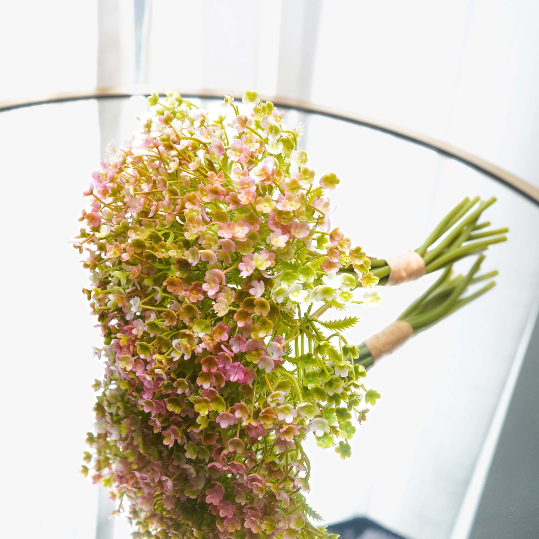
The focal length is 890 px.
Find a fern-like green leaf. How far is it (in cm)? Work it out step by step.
Pixel: (339, 323)
Endpoints: (317, 323), (359, 320)
Apparent size = √((359 − 317)² + (323 − 320)²) = 42 px
True size ≈ 2.2 cm
Distance from the camera = focal length × true size ÷ apparent size = 890 × 2.2 ÷ 42 = 46.6 cm
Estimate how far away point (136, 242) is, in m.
0.464
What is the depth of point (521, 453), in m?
0.527
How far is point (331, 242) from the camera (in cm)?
45.3
